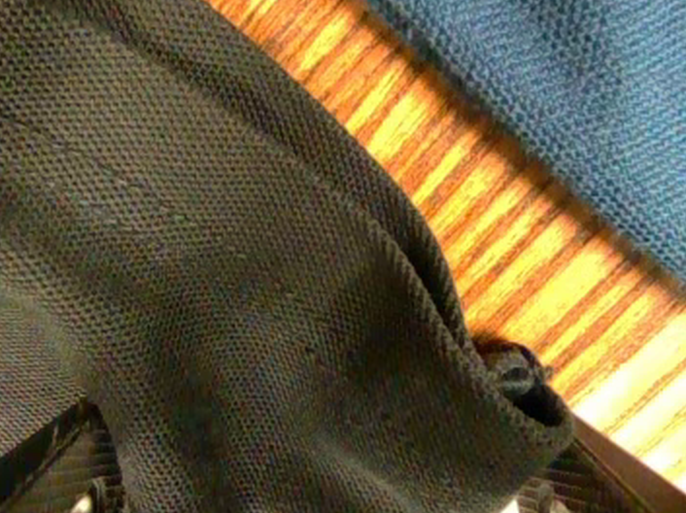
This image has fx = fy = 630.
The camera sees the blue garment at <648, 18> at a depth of 7.2 centimeters.
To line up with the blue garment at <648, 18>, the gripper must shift right.
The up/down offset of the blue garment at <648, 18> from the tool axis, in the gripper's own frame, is 5.9 centimeters up.
